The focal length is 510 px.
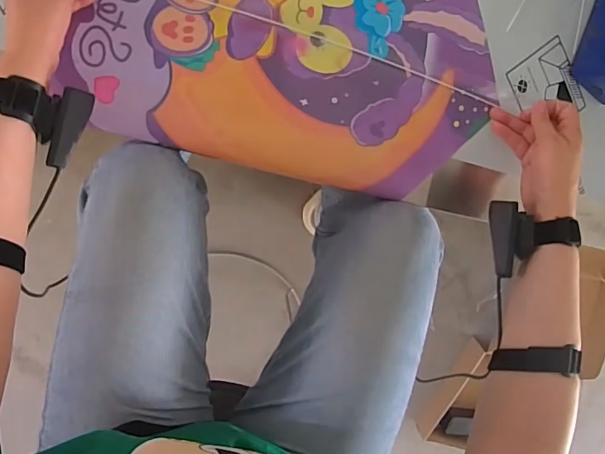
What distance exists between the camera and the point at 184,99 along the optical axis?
467 mm

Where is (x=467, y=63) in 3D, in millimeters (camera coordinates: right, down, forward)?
(179, -162, 497)

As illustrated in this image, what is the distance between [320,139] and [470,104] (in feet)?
0.546

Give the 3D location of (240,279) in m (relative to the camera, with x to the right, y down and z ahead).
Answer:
(-0.122, 0.106, 1.015)

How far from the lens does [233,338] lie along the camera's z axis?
106.2 centimetres

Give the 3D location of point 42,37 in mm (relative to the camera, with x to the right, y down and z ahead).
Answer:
(-210, -152, 355)

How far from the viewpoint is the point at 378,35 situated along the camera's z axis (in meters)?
0.476

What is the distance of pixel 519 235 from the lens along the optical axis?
44.2cm

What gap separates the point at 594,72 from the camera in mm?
469

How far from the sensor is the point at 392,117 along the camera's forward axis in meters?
0.501

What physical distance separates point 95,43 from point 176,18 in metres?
0.085

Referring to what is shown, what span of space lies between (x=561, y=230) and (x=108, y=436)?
423 millimetres

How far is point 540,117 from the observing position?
0.467 m

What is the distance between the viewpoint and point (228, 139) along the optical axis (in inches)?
19.02

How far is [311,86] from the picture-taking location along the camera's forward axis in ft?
1.584
